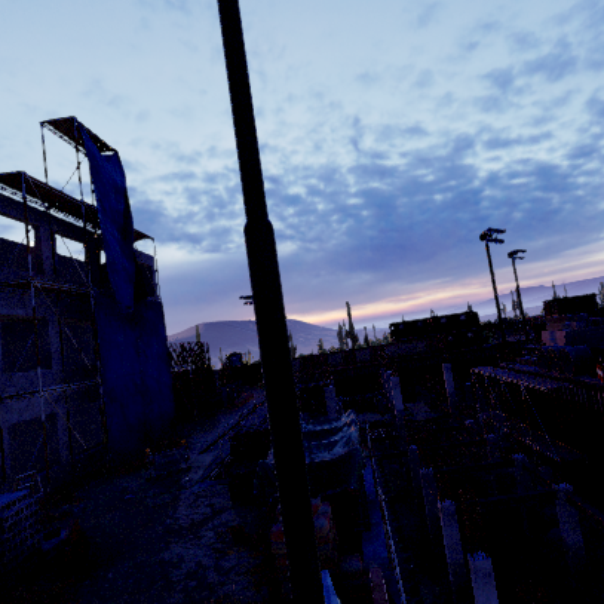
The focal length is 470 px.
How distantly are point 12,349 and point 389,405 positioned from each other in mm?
27525

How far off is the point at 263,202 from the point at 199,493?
43.9 ft

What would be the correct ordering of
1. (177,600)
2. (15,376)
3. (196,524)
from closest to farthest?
(177,600) < (196,524) < (15,376)

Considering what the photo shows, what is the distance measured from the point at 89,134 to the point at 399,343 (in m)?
51.1

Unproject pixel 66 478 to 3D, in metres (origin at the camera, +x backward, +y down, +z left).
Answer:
(-20.84, 7.33, 9.72)

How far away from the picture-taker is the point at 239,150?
5.41 meters

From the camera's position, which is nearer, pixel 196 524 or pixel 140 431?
pixel 196 524

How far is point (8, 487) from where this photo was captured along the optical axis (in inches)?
647

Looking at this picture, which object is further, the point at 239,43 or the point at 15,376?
the point at 15,376

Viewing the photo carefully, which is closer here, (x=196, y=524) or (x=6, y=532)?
(x=6, y=532)

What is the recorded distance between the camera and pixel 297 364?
6781 cm

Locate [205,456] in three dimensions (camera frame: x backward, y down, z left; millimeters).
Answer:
(-21632, 6808, 4158)

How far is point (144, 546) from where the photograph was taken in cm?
1210

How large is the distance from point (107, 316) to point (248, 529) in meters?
13.9

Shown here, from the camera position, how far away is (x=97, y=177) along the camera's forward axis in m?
22.9

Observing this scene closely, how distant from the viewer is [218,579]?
970cm

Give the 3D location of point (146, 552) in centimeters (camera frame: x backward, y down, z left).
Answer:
(-1149, 580, 355)

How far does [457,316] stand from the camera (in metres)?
68.6

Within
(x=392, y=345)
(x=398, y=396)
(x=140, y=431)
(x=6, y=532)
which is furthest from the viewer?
(x=392, y=345)

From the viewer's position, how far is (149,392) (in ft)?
84.8

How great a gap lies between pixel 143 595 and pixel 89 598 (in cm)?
126

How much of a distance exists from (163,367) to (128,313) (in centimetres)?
478

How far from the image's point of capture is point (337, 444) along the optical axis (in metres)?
12.5
